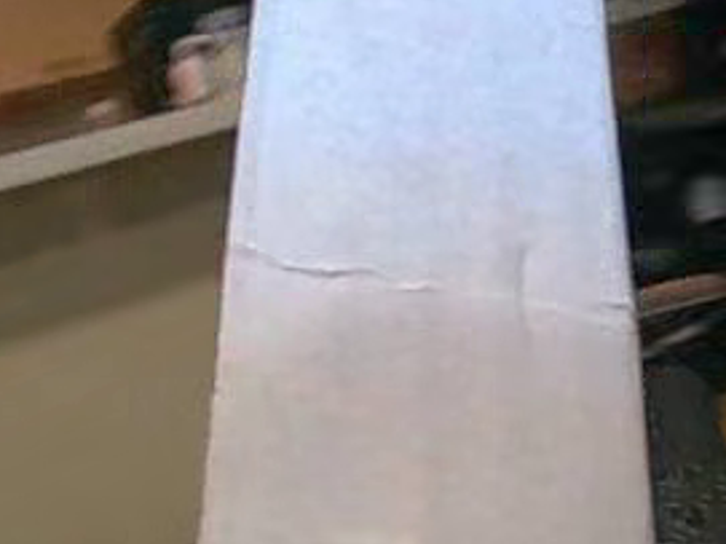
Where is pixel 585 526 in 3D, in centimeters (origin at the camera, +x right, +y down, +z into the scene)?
(1.2, 1.4, 5.9)

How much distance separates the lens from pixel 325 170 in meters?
0.067

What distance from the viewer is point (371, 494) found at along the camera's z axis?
60mm

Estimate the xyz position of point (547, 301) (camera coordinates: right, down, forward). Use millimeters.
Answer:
(11, 2, 63)

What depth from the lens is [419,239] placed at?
6.4cm

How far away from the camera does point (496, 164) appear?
0.217 ft

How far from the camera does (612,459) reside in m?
0.060

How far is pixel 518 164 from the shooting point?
0.066 m

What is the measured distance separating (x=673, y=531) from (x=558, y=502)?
0.010 metres

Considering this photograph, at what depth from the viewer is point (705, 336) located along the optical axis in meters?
0.946

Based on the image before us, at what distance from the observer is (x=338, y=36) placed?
0.070 meters

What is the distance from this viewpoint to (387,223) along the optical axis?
6.5 centimetres

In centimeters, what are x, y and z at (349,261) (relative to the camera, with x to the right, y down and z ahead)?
(-0.1, -0.1, 6.4)
